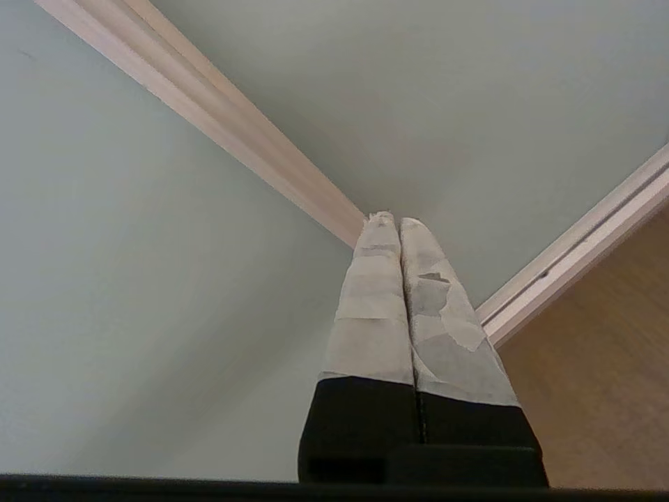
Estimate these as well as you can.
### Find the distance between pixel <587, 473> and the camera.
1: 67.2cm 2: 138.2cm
1

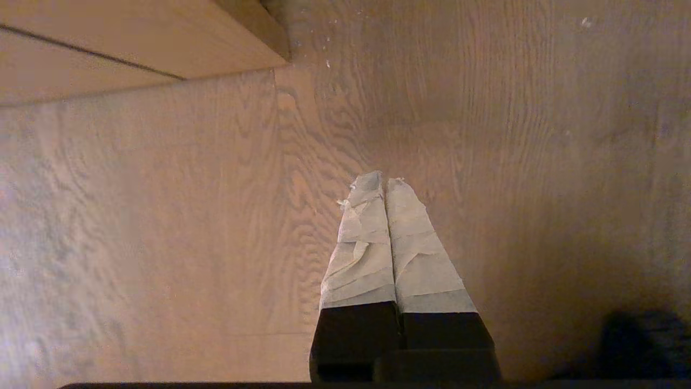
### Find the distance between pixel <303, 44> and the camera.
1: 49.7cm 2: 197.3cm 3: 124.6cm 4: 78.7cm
1

